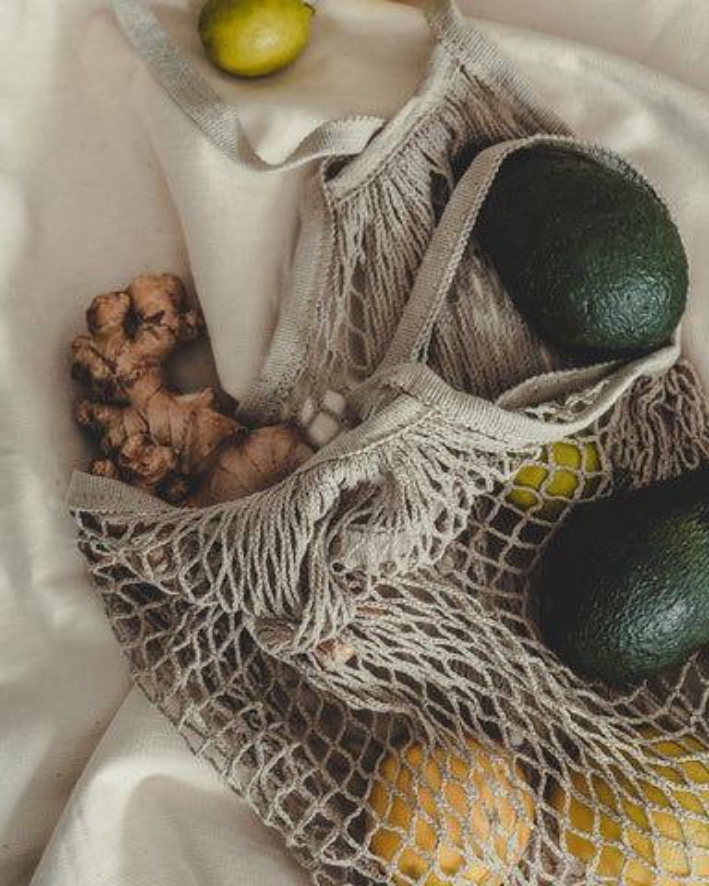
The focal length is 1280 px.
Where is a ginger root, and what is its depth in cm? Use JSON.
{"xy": [163, 414], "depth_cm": 65.2}
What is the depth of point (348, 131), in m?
0.63
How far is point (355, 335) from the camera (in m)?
0.67
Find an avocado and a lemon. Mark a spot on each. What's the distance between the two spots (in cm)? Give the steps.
Avocado: at (584, 251), depth ≈ 58.4 cm
Lemon: at (554, 478), depth ≈ 61.5 cm
Gap across the image ≈ 10.5 cm
Depth gap = 61.5 - 58.4 = 3.1 cm
Straight-line distance = √(gap across the image² + depth gap²) = √(10.5² + 3.1²) = 10.9 cm
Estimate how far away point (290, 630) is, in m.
0.60
